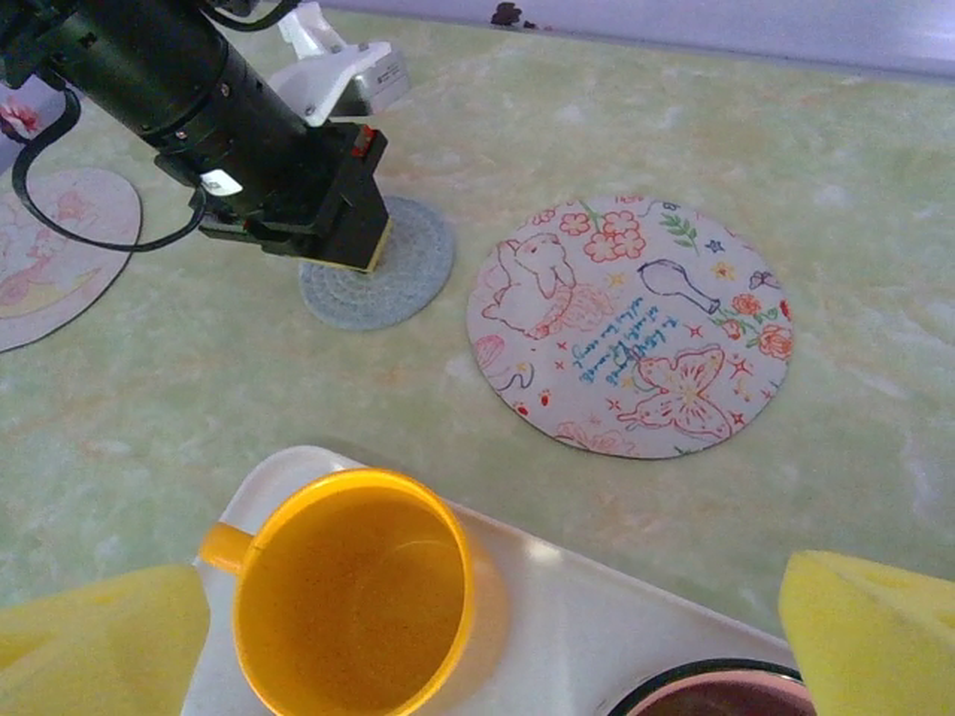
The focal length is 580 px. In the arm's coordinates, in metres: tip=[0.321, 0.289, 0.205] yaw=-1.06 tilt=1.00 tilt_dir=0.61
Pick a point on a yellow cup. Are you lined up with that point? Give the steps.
Yellow cup: at (369, 612)
Spot straight below the gripper: (565, 669)
Gap right in the image ~ -0.087 m
Gap up in the image ~ 0.026 m
Image right, in the arm's axes = (cos(yaw), sin(yaw)) = (cos(-1.06), sin(-1.06)) = (0.489, -0.872)
Image up, in the arm's axes = (-sin(yaw), cos(yaw)) = (0.872, 0.489)
Move = gap right * image right + gap up * image up = -0.087 * (0.489, -0.872) + 0.026 * (0.872, 0.489) = (-0.020, 0.089) m
Target = tip + move = (0.321, 0.289) + (-0.020, 0.089) = (0.301, 0.378) m
Length of the move = sqrt((-0.020)**2 + 0.089**2) = 0.091 m
Lined up (within 0.02 m)? 0.091 >= 0.02, so no
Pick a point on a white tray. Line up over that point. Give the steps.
White tray: at (594, 630)
Spot straight below the gripper: (565, 669)
Gap right in the image ~ 0.014 m
Gap up in the image ~ 0.015 m
Image right, in the arm's axes = (cos(yaw), sin(yaw)) = (cos(-1.06), sin(-1.06)) = (0.489, -0.872)
Image up, in the arm's axes = (-sin(yaw), cos(yaw)) = (0.872, 0.489)
Move = gap right * image right + gap up * image up = 0.014 * (0.489, -0.872) + 0.015 * (0.872, 0.489) = (0.020, -0.005) m
Target = tip + move = (0.321, 0.289) + (0.020, -0.005) = (0.341, 0.284) m
Length of the move = sqrt(0.020**2 + (-0.005)**2) = 0.021 m
Already lined up (within 0.02 m)? 0.021 >= 0.02, so no
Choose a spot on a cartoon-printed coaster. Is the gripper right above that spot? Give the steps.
Cartoon-printed coaster: at (628, 324)
Spot straight below the gripper: (565, 669)
Gap right in the image ~ 0.053 m
Gap up in the image ~ 0.172 m
Image right, in the arm's axes = (cos(yaw), sin(yaw)) = (cos(-1.06), sin(-1.06)) = (0.489, -0.872)
Image up, in the arm's axes = (-sin(yaw), cos(yaw)) = (0.872, 0.489)
Move = gap right * image right + gap up * image up = 0.053 * (0.489, -0.872) + 0.172 * (0.872, 0.489) = (0.176, 0.038) m
Target = tip + move = (0.321, 0.289) + (0.176, 0.038) = (0.497, 0.327) m
Length of the move = sqrt(0.176**2 + 0.038**2) = 0.180 m
Lined up (within 0.02 m)? 0.180 >= 0.02, so no
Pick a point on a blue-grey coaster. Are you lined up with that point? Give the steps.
Blue-grey coaster: at (349, 299)
Spot straight below the gripper: (565, 669)
Gap right in the image ~ -0.116 m
Gap up in the image ~ 0.212 m
Image right, in the arm's axes = (cos(yaw), sin(yaw)) = (cos(-1.06), sin(-1.06)) = (0.489, -0.872)
Image up, in the arm's axes = (-sin(yaw), cos(yaw)) = (0.872, 0.489)
Move = gap right * image right + gap up * image up = -0.116 * (0.489, -0.872) + 0.212 * (0.872, 0.489) = (0.128, 0.205) m
Target = tip + move = (0.321, 0.289) + (0.128, 0.205) = (0.449, 0.494) m
Length of the move = sqrt(0.128**2 + 0.205**2) = 0.242 m
Lined up (within 0.02 m)? 0.242 >= 0.02, so no
